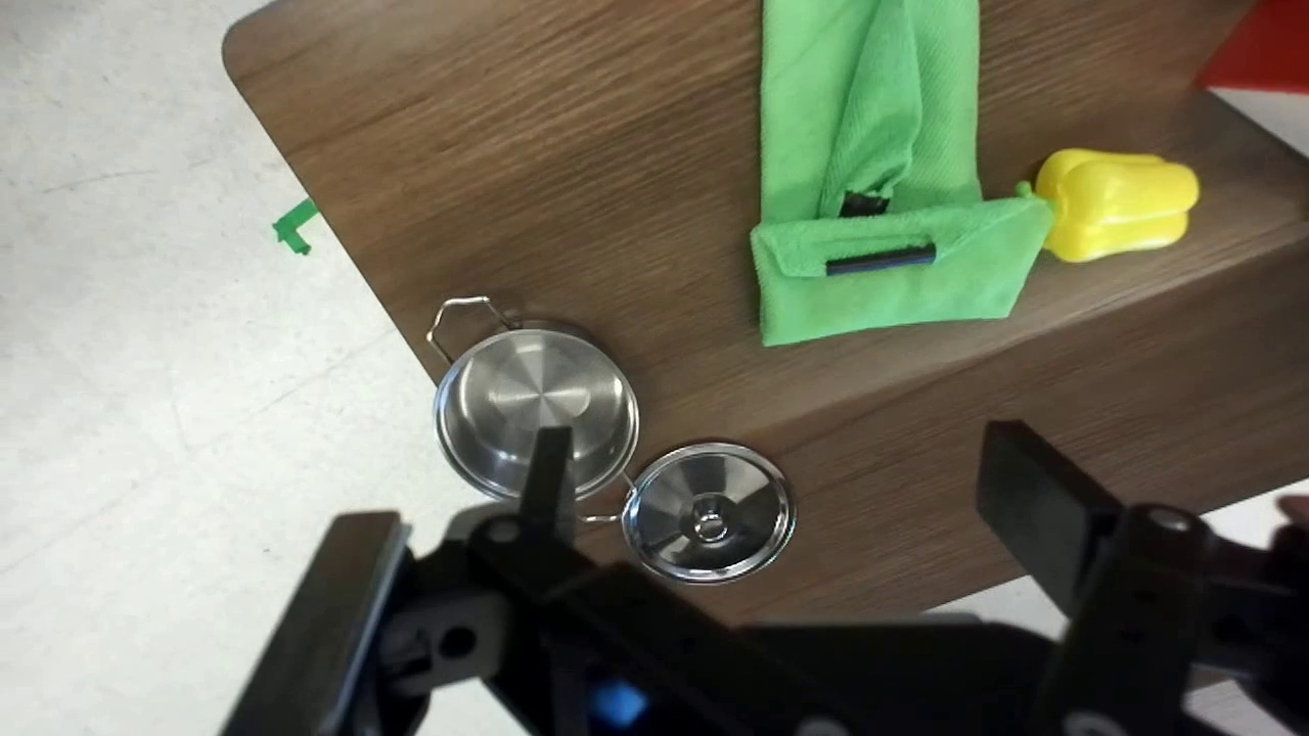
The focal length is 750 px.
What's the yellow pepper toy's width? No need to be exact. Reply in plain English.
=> The estimated width of the yellow pepper toy is 6 cm.
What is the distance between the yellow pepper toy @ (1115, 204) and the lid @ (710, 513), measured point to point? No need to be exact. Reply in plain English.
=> The distance of the yellow pepper toy from the lid is about 25 cm.
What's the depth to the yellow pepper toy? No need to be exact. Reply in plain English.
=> The yellow pepper toy lies at roughly 30 cm from the camera.
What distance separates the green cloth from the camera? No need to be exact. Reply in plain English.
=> The green cloth is at a depth of 31 cm.
